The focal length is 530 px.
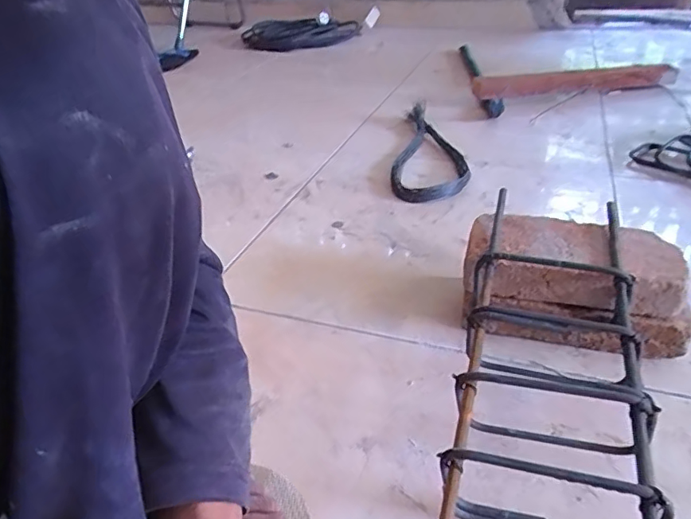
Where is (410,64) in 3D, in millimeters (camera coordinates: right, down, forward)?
(187, -561, 1518)

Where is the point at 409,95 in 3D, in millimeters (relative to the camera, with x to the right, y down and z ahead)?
(167, -426, 1371)

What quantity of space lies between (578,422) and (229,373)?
0.345 metres

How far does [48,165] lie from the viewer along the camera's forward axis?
13.2 centimetres

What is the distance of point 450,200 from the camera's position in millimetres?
856

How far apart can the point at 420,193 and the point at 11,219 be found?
74.4 cm

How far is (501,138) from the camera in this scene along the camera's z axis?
110.3 cm

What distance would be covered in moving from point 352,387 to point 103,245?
41.4 cm

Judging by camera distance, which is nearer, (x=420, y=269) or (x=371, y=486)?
(x=371, y=486)

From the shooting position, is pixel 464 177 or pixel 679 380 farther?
pixel 464 177

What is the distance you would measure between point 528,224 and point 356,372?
0.253 meters

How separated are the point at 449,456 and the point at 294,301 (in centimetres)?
33.4

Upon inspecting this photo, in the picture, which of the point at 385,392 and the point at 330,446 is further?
the point at 385,392

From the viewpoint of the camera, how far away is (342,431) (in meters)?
0.494

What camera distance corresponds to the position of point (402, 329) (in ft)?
2.012

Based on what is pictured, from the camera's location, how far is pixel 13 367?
0.167 metres

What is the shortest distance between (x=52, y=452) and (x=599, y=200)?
0.845m

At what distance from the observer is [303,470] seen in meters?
0.462

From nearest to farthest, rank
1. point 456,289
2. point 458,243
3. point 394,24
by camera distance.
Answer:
point 456,289
point 458,243
point 394,24

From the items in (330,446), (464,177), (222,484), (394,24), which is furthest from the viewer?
(394,24)

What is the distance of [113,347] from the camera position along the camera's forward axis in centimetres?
17.8

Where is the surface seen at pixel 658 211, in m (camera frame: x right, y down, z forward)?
(0.575, -0.088, 0.967)

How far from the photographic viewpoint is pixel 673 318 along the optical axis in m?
0.517
